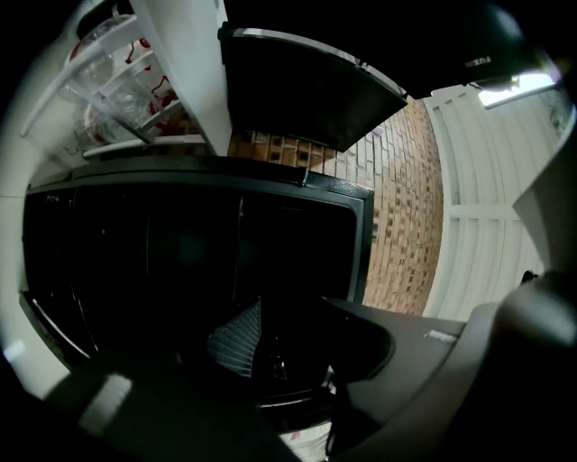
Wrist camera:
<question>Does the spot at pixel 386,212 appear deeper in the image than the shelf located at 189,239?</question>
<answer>yes</answer>
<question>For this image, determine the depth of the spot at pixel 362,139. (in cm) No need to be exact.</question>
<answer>60 cm</answer>
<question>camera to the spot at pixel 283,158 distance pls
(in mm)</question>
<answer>519 mm</answer>
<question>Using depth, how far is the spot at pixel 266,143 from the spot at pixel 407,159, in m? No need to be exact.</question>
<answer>0.94 m</answer>
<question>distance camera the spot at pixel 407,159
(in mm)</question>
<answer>696 mm</answer>
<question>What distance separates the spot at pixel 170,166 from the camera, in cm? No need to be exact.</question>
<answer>11 cm</answer>
